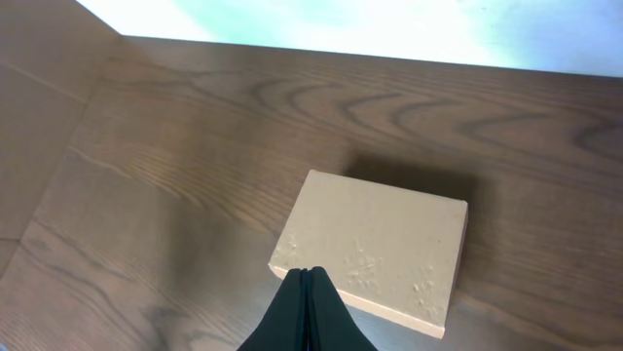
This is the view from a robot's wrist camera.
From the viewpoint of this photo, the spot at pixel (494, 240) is 0.410m away.
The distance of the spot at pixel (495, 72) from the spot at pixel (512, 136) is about 0.104m.
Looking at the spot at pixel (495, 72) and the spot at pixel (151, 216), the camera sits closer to the spot at pixel (495, 72).
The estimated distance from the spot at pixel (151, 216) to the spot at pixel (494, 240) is 0.618m.
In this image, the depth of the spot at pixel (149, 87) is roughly 0.775m.
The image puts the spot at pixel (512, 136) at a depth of 0.437m.
